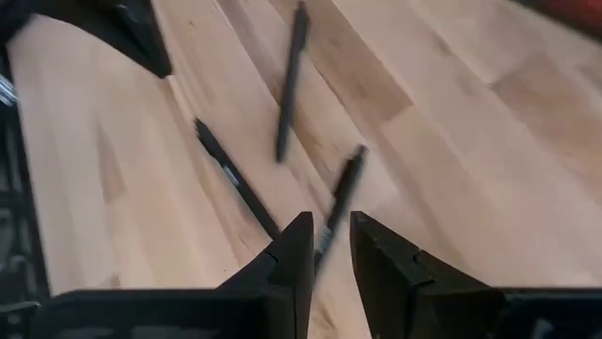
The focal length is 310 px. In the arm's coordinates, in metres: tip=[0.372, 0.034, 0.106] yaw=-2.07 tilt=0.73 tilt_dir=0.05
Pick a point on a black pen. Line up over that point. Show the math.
Black pen: pixel (302, 18)
Going straight down, the gripper lands at: (392, 233)
Gap right in the image ≈ -0.063 m
Gap up in the image ≈ 0.184 m
Image right, in the arm's axes = (cos(yaw), sin(yaw)) = (cos(-2.07), sin(-2.07)) = (-0.479, -0.878)
Image up, in the arm's axes = (-sin(yaw), cos(yaw)) = (0.878, -0.479)
Move = gap right × image right + gap up × image up = -0.063 × (-0.479, -0.878) + 0.184 × (0.878, -0.479) = (0.192, -0.033) m
Goal = tip + move = (0.372, 0.034) + (0.192, -0.033) = (0.564, 0.001) m
Distance to move = √(0.192² + (-0.033)²) = 0.195 m
Lined up to begin with (within 0.02 m)? 0.195 ≥ 0.02, so no
